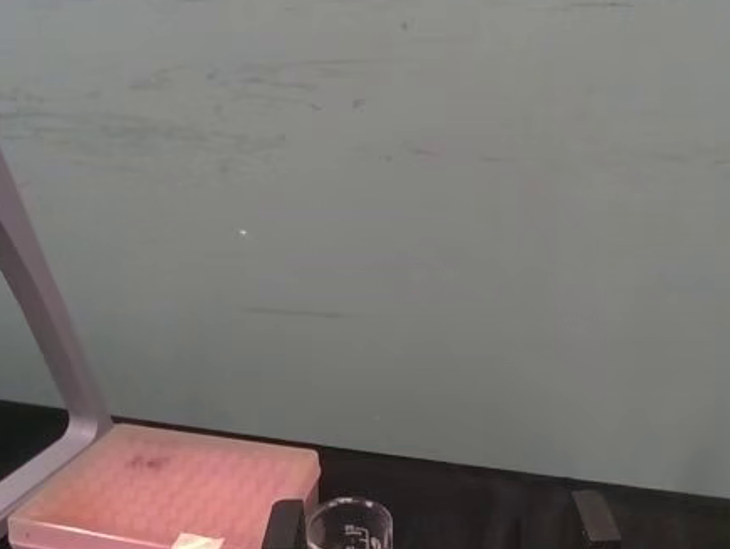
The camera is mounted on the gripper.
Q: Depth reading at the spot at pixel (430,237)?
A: Approximately 0.656 m.
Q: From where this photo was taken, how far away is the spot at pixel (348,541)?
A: Approximately 0.307 m.
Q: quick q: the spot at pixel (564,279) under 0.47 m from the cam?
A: No.
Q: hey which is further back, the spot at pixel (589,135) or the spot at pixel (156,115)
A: The spot at pixel (156,115).
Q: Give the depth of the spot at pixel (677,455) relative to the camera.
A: Approximately 0.660 m.
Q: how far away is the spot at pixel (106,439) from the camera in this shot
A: Approximately 0.346 m.
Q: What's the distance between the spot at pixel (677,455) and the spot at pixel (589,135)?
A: Approximately 0.342 m.
